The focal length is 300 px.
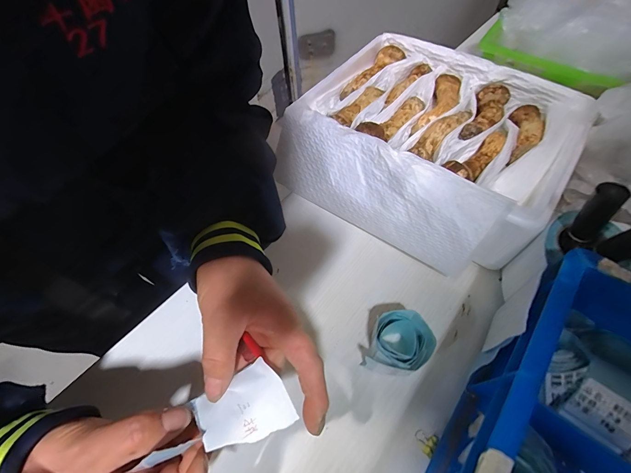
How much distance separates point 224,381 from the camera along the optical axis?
0.208m

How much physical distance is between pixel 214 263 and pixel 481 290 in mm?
279

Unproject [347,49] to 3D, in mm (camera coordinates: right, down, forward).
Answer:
(146, -858, 1398)

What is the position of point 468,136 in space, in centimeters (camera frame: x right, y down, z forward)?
(17.3, -11.3, 34.4)

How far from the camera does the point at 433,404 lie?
0.273 meters

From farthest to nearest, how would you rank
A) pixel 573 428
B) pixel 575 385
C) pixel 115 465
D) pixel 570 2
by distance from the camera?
pixel 570 2 → pixel 575 385 → pixel 573 428 → pixel 115 465

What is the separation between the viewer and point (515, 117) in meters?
0.380

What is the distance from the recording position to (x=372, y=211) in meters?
0.331

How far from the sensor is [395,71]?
0.436 m

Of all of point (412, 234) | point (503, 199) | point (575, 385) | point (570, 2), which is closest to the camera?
point (575, 385)

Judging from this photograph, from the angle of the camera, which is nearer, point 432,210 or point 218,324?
point 218,324

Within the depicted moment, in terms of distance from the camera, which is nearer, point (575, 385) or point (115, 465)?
point (115, 465)

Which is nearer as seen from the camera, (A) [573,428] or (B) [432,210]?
(A) [573,428]

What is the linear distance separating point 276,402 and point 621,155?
1.297ft

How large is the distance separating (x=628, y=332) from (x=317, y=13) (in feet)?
5.274

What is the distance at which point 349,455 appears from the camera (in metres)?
0.258

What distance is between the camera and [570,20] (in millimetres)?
350

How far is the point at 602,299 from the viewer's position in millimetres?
239

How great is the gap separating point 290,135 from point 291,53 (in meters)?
1.341

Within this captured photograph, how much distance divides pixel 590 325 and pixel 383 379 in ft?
0.589

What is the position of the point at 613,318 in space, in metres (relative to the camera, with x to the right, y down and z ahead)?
(0.238, 0.065, 0.243)

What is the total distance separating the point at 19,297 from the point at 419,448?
43.3 cm

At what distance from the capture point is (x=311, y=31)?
1490 mm
